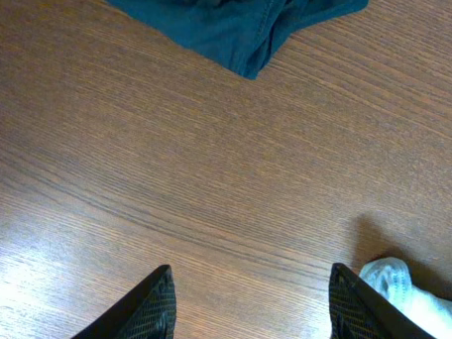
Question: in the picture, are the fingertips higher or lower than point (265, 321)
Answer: Higher.

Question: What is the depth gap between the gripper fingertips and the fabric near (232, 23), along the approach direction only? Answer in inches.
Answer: 7 in.

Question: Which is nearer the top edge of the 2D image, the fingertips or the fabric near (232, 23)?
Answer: The fabric near (232, 23).

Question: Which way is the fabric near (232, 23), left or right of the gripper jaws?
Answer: Left.

